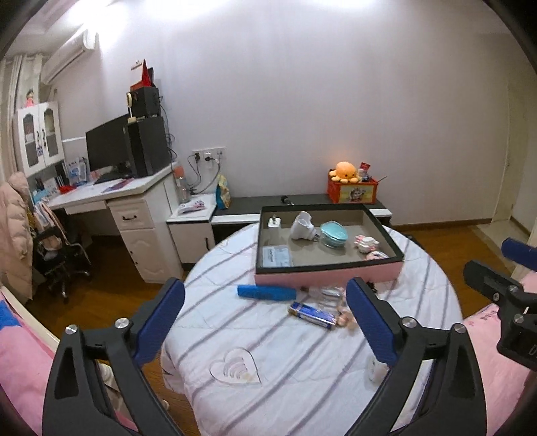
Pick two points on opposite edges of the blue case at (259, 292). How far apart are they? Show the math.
Physical span ≈ 10.2 cm
Opposite edges: (237, 291), (296, 294)
Apparent span = √((296 - 237)² + (294 - 291)²) = 59 px
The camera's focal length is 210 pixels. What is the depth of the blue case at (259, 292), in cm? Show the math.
Depth = focal length × physical span / apparent span = 210 × 10.2 / 59 = 36.3 cm
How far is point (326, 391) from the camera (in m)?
0.186
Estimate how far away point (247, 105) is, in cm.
123.6
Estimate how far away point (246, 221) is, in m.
1.233
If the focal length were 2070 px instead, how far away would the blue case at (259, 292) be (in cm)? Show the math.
Depth = focal length × physical span / apparent span = 2070 × 10.2 / 59 = 357.9 cm
